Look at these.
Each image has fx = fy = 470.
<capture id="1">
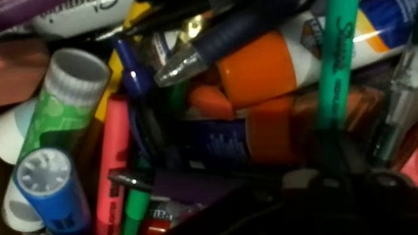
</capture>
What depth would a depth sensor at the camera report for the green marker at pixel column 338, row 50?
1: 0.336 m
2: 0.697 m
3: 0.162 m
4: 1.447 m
3
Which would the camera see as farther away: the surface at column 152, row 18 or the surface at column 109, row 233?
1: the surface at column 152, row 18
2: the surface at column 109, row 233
2
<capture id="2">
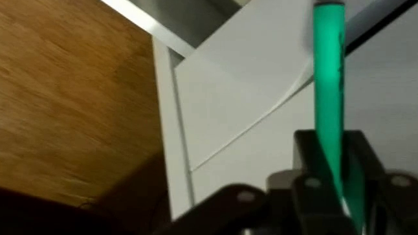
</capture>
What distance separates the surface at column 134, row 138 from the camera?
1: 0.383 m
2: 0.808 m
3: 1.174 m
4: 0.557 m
3
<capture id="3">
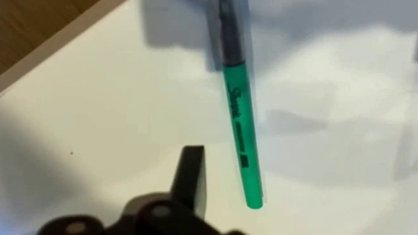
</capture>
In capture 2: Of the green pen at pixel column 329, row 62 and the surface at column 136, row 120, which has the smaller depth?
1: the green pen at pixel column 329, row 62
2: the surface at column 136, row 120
1
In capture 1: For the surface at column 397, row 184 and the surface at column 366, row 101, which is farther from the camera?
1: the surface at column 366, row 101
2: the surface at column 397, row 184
1
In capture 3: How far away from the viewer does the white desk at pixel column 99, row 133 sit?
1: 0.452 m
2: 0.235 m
2
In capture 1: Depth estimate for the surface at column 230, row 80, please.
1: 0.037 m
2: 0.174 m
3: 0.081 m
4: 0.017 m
2
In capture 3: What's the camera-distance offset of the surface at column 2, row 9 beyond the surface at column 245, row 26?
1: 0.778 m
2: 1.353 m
1
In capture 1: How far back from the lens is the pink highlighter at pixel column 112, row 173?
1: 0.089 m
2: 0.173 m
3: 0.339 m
2
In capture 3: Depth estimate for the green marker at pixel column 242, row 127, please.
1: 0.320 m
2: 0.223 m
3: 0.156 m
2
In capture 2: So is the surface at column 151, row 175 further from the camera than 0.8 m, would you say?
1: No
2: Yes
2
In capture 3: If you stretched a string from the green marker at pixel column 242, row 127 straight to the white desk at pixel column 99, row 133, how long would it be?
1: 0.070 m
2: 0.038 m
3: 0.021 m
1
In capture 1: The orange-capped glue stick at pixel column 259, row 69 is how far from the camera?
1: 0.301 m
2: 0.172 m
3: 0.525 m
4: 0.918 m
2
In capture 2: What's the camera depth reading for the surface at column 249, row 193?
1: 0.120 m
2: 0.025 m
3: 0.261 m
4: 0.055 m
1
